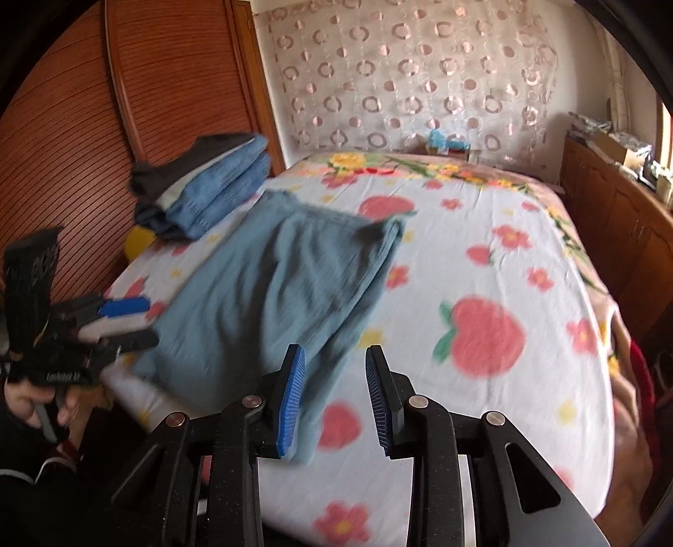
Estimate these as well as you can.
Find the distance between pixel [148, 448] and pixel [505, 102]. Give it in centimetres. Somewhere around 215.8 centimetres.
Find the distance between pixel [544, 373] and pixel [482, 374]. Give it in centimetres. Somewhere around 6.8 centimetres.
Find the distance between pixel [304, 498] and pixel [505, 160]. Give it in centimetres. Somewhere around 215.9 centimetres.
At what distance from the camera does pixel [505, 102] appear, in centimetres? It's 118.0 centimetres away.
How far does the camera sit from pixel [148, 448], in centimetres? It's 5.1 centimetres away.
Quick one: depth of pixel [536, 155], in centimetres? Depth: 131.9 centimetres.
